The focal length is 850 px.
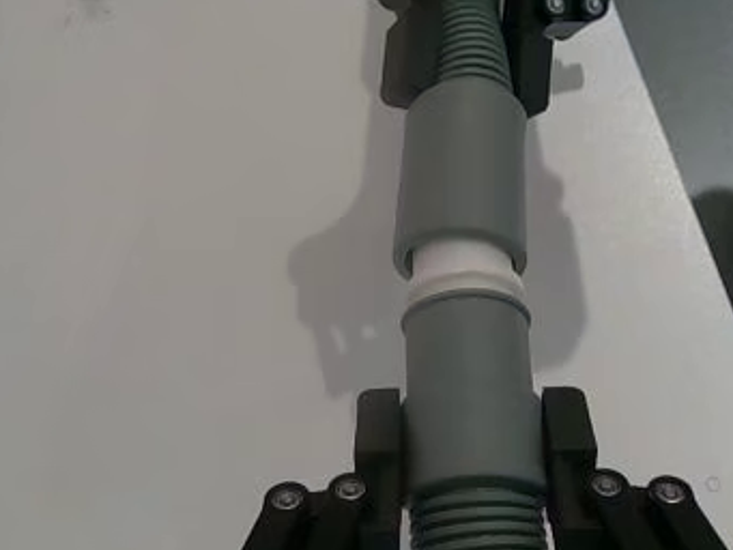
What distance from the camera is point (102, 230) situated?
306mm

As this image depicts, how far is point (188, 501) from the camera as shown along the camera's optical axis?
0.277 metres

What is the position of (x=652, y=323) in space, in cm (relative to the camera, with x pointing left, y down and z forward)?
(-9.3, 1.6, 26.9)

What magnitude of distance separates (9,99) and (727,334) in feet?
0.875

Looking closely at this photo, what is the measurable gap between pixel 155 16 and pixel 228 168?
2.67 inches

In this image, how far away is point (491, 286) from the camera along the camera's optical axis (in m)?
0.168

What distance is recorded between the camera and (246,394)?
11.15 inches

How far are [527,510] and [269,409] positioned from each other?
0.470 feet

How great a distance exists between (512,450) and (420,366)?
0.081 feet

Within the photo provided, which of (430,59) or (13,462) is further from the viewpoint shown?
(13,462)

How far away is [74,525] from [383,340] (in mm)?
118

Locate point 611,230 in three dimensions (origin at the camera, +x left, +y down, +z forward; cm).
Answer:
(-8.2, -1.5, 27.7)

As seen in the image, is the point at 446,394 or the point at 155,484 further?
the point at 155,484

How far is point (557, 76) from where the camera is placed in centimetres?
29.3

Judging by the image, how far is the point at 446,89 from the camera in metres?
0.184

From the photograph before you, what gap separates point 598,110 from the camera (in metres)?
0.288

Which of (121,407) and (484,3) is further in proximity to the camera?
(121,407)

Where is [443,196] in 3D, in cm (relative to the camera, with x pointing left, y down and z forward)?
(-1.6, -1.6, 17.6)

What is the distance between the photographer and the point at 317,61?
309mm

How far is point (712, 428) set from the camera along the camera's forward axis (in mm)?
258

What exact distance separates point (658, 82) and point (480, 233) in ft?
3.138
